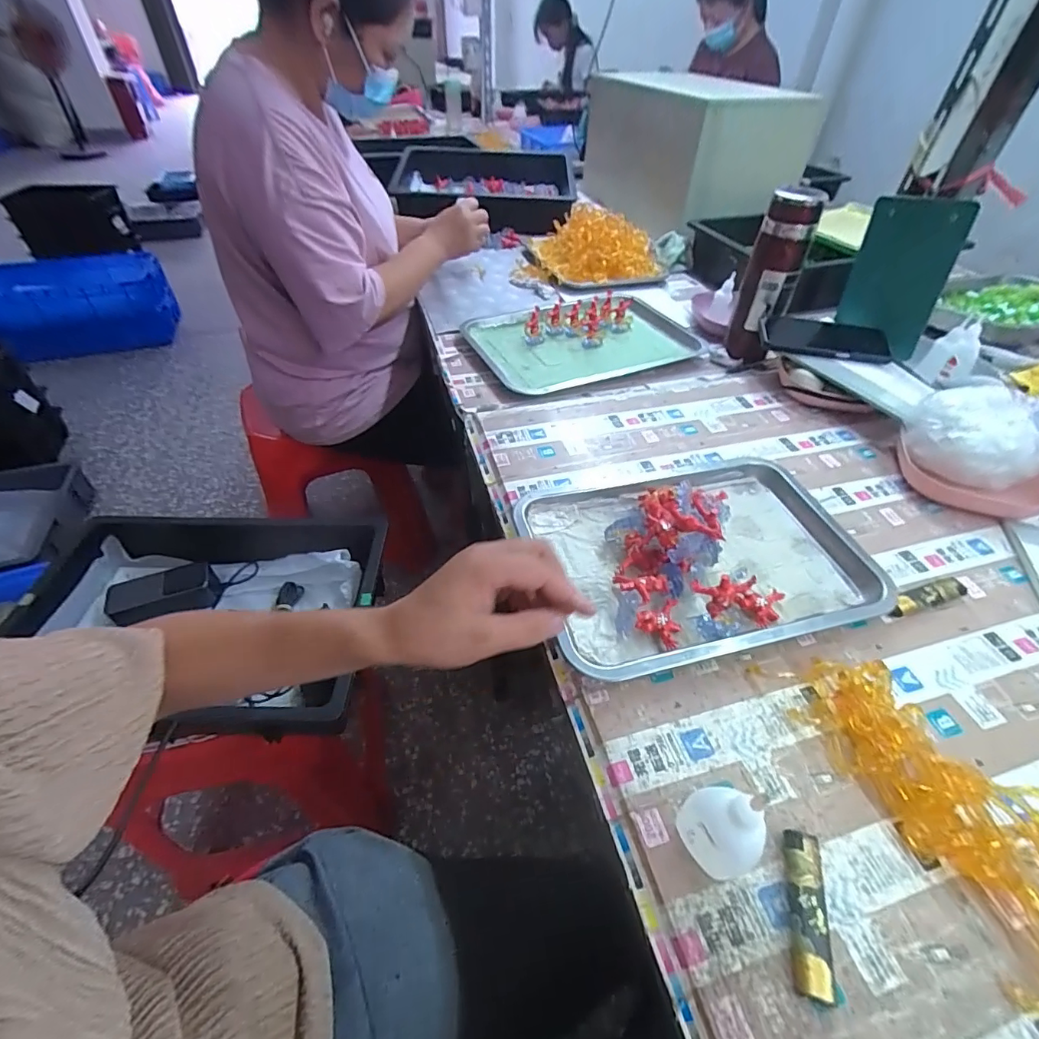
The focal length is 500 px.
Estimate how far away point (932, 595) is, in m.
0.435
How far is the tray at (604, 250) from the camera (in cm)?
103.3
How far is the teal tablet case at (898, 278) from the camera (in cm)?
64.4
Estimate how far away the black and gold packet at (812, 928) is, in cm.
28.5
